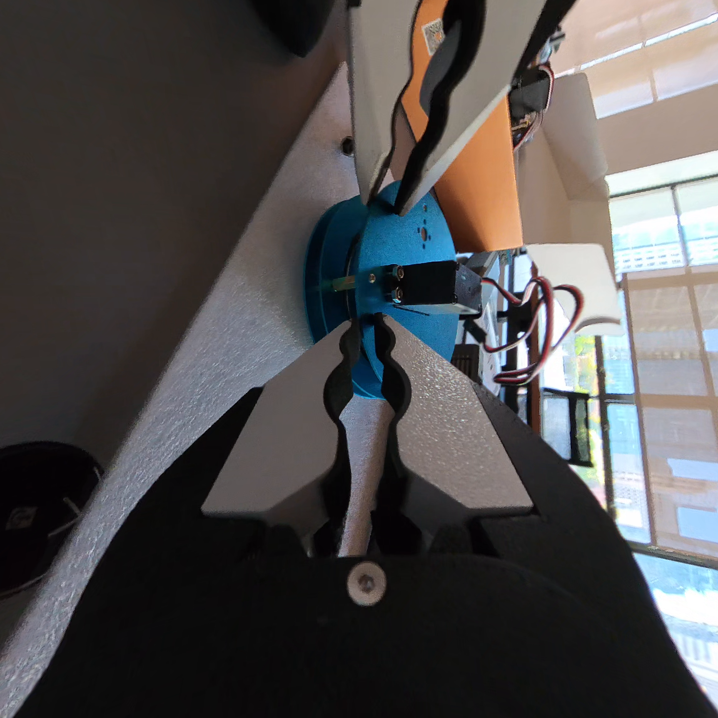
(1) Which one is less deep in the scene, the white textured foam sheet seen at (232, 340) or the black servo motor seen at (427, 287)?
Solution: The white textured foam sheet is the nearer one.
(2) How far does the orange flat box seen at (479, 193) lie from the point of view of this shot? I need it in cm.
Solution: Its depth is about 35.8 centimetres.
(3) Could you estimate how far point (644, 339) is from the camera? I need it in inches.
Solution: Depth: 120.9 inches.
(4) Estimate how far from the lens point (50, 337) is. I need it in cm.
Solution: I'd estimate 8.9 centimetres.
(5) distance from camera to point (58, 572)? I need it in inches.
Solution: Point (58, 572) sits about 3.5 inches away.
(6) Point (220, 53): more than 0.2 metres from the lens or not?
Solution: No
